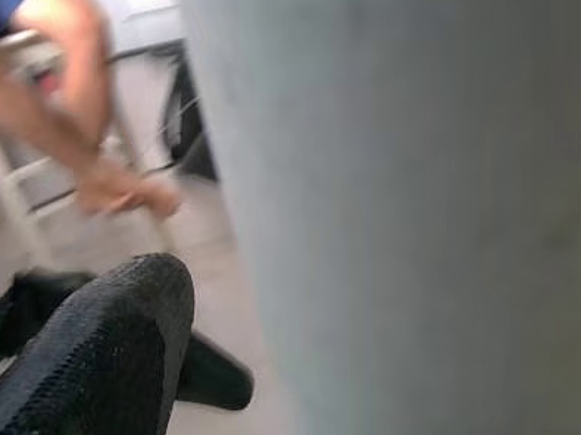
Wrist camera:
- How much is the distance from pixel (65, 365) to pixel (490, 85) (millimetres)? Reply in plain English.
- Going straight from pixel (65, 365) to pixel (490, 85) covers 52 millimetres.
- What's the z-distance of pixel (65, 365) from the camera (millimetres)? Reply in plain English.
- The distance between the camera and pixel (65, 365) comes out to 67 millimetres.
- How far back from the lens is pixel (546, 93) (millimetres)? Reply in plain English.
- The camera sees pixel (546, 93) at a depth of 42 millimetres.
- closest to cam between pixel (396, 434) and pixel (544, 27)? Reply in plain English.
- In the comparison between pixel (396, 434) and pixel (544, 27), the closer to the camera is pixel (544, 27).
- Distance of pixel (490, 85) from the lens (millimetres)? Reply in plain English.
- Seen from the camera, pixel (490, 85) lies at a depth of 43 millimetres.
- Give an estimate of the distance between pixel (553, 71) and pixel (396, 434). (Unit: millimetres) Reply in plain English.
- The real-world distance between pixel (553, 71) and pixel (396, 434) is approximately 39 millimetres.
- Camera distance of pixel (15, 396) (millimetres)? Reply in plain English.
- The estimated depth of pixel (15, 396) from the camera is 65 millimetres.
